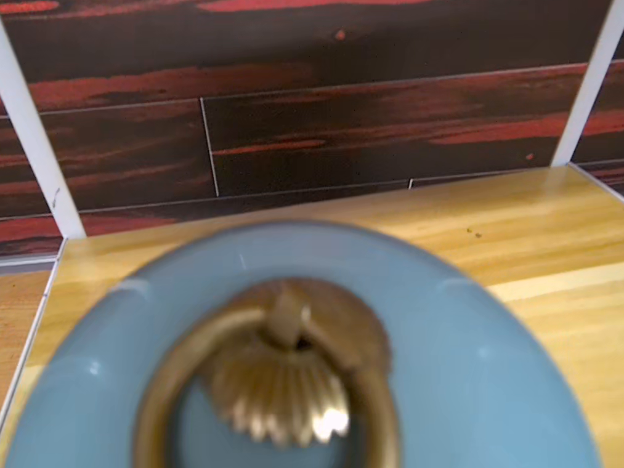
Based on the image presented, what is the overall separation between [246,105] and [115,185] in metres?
0.157

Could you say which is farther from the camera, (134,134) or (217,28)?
(134,134)

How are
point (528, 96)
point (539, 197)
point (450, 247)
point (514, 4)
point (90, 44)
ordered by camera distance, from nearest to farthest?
point (450, 247), point (539, 197), point (90, 44), point (514, 4), point (528, 96)

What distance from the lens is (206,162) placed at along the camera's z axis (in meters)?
0.415

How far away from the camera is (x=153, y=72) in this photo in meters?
0.354

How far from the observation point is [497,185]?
24.3 cm

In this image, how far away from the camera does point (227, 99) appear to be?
0.380 meters

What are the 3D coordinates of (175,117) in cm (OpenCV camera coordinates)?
(-12.8, -10.1, 38.2)

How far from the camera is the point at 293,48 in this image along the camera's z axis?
365mm

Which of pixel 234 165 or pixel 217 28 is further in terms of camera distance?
pixel 234 165

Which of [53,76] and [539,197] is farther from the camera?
[53,76]

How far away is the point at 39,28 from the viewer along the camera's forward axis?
31.8 centimetres

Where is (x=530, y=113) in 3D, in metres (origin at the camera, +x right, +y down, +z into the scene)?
(0.216, -0.112, 0.451)

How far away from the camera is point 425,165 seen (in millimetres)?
464

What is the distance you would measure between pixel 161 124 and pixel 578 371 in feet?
1.174

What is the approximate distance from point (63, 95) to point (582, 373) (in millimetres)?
403

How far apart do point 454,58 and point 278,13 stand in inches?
6.52

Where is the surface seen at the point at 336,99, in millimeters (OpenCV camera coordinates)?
(21, -117, 401)

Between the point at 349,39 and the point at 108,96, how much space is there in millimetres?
217

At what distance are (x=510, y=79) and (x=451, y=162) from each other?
0.289ft

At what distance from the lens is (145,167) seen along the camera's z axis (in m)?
0.405

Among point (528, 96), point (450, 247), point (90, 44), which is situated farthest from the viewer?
point (528, 96)

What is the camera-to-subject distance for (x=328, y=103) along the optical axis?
1.316ft
